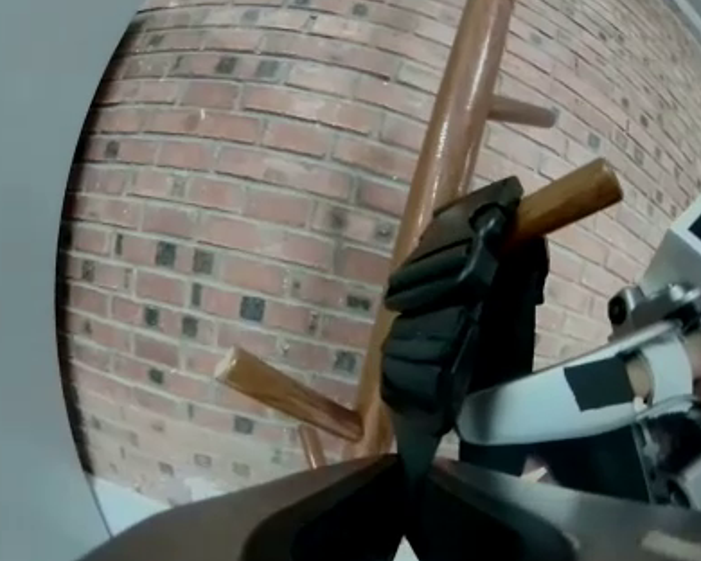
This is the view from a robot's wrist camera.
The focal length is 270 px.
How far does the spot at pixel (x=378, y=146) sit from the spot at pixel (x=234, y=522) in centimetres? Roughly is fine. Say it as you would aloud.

Forty-nine centimetres

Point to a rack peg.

(x=570, y=200)

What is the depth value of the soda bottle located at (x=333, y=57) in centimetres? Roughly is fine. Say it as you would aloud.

Not in view

